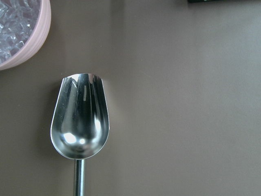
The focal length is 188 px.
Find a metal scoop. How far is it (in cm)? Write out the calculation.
Pixel: (80, 118)
Opposite edges: (50, 128), (106, 139)
Size in pixels = √((106 − 50)² + (139 − 128)²) = 57 px
True size ≈ 9.5 cm
Distance = focal length × true size / size in pixels = 188 × 9.5 / 57 = 31.3 cm
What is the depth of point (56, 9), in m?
0.350
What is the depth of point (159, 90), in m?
0.345
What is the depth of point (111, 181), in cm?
34.9
